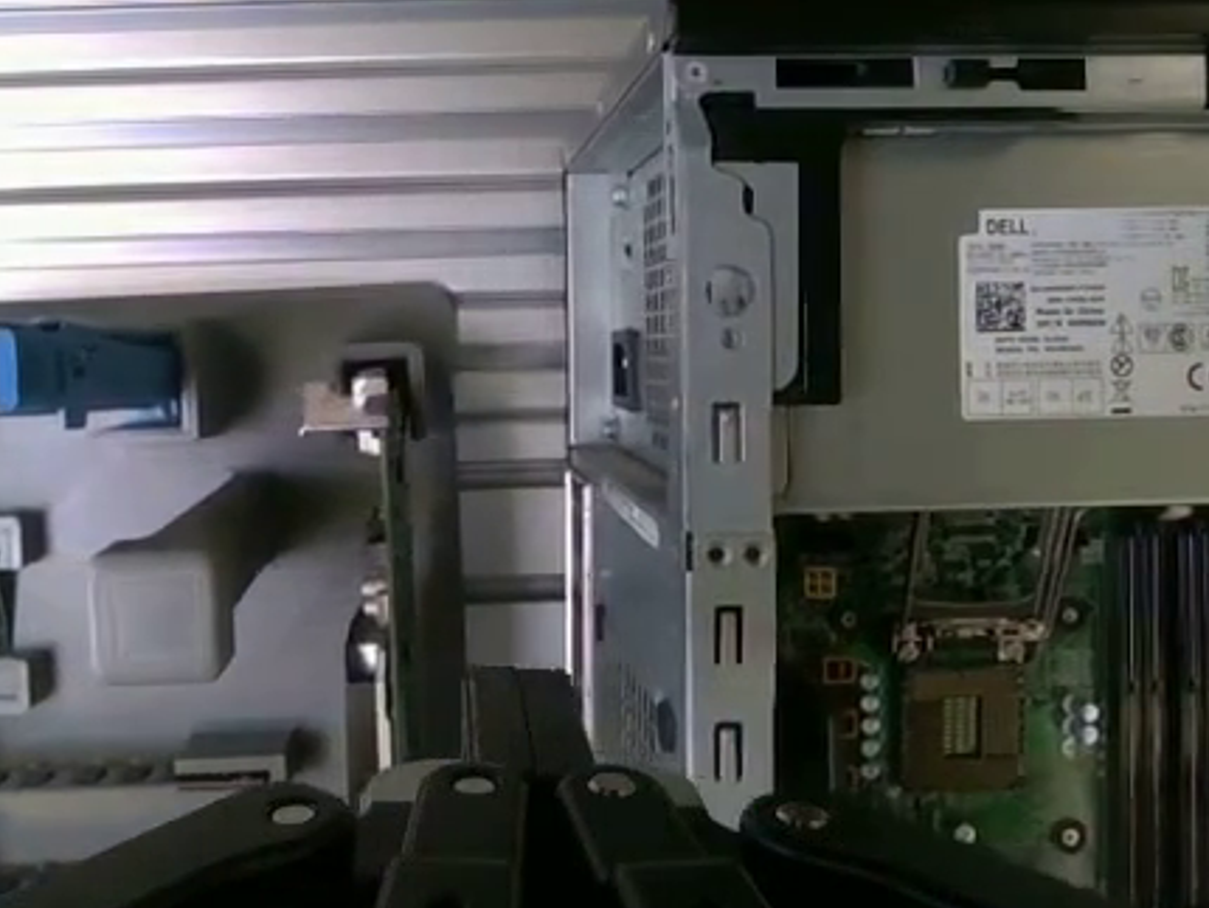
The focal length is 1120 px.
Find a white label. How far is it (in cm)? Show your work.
Position in the image: (1103, 313)
Opposite edges: (1145, 209), (1145, 414)
Size in the image = 414 - 209 = 205 px
Actual size: about 4.2 cm
Distance = focal length * actual size / size in the image = 1120 * 4.2 / 205 = 22.9 cm
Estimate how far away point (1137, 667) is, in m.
0.363
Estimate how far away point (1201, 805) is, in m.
0.365
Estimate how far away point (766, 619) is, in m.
0.208
